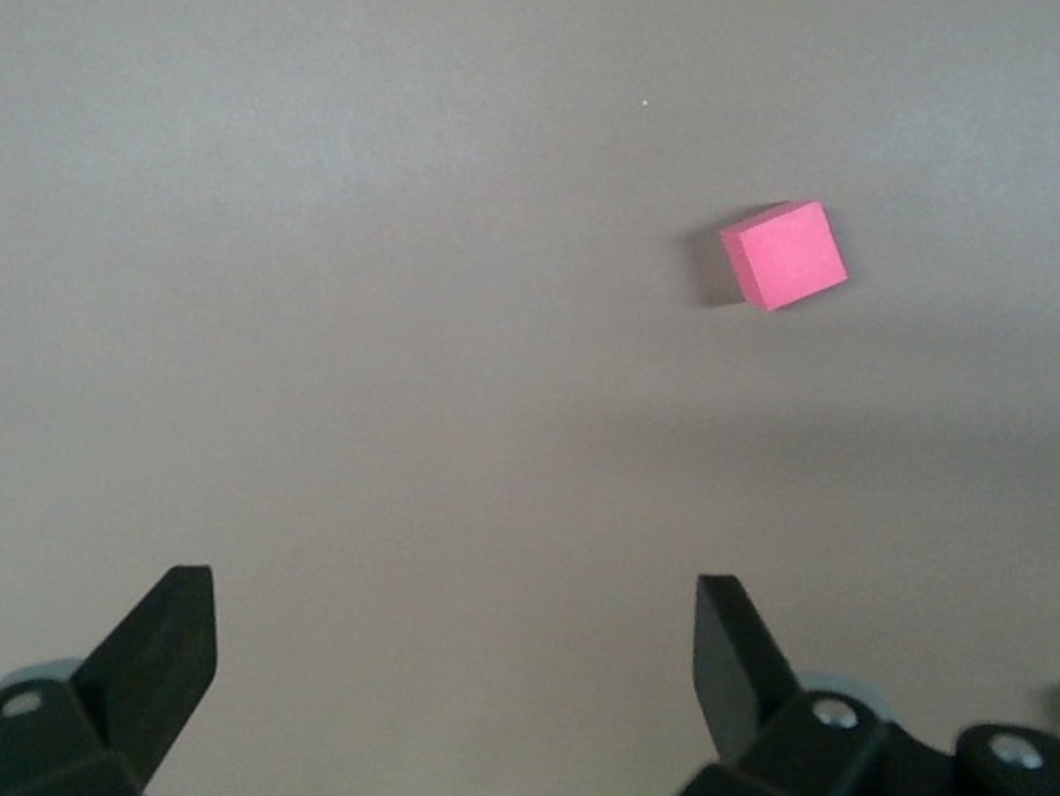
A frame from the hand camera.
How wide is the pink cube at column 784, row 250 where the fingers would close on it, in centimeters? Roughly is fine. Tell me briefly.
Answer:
7 cm
